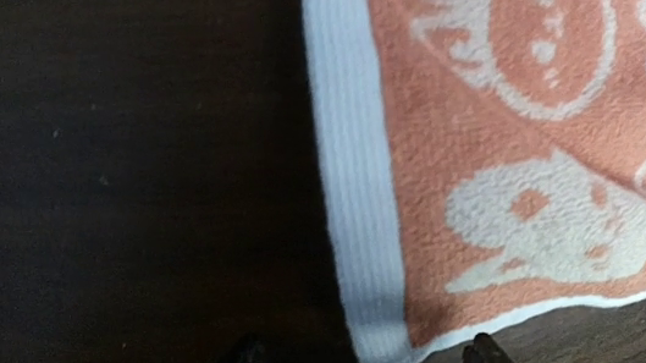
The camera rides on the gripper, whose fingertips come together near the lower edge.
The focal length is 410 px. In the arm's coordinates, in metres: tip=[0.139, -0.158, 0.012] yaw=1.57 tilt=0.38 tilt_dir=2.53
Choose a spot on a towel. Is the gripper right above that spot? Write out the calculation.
Towel: pixel (524, 0)
Spot straight below the gripper: (361, 342)
Gap right in the picture ≈ 0.042 m
Gap up in the picture ≈ 0.088 m
Picture right, in the arm's axes = (cos(yaw), sin(yaw)) = (cos(1.57), sin(1.57)) = (0.001, 1.000)
Picture up, in the arm's axes = (-sin(yaw), cos(yaw)) = (-1.000, 0.001)
Move = gap right * picture right + gap up * picture up = 0.042 * (0.001, 1.000) + 0.088 * (-1.000, 0.001) = (-0.088, 0.042) m
Goal = tip + move = (0.139, -0.158) + (-0.088, 0.042) = (0.051, -0.116) m
Length of the move = sqrt((-0.088)^2 + 0.042^2) = 0.098 m
Lined up (within 0.02 m)? 0.098 >= 0.02, so no
